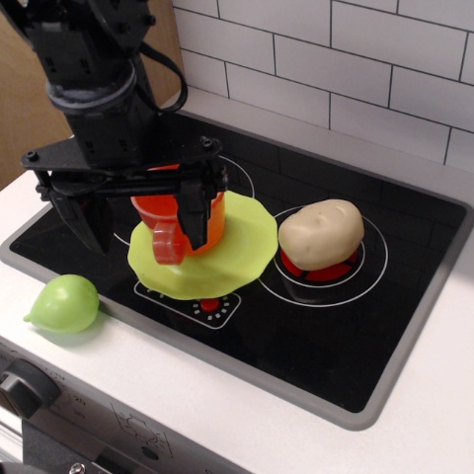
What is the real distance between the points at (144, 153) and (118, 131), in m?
0.021
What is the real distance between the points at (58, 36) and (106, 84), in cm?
2.6
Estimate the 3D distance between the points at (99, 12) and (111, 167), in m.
0.086
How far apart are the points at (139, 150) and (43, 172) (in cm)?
6.0
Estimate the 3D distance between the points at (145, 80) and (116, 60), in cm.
4.4
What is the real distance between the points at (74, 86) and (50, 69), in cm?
1.1
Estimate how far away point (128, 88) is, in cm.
26.6
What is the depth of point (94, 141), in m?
0.285
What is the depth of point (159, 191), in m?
0.321
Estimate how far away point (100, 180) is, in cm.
31.9
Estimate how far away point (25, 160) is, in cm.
30.6
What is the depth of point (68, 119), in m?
0.275
